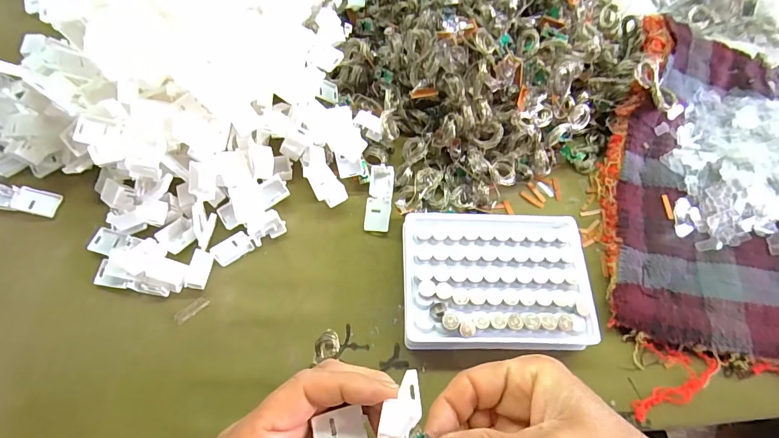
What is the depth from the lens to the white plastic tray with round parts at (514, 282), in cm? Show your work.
Edge pixels: (403, 281), (590, 281)
Actual size across the view ≈ 13.6 cm
Size in the image = 590 − 403 = 187 px
Focal length ≈ 410 px
Distance = focal length × actual size / size in the image = 410 × 13.6 / 187 = 29.8 cm
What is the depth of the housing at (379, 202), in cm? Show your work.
Edge pixels: (383, 164), (374, 232)
Actual size across the view ≈ 5.6 cm
Size in the image = √((383 − 374)² + (232 − 164)²) = 69 px
Distance = focal length × actual size / size in the image = 410 × 5.6 / 69 = 33.3 cm
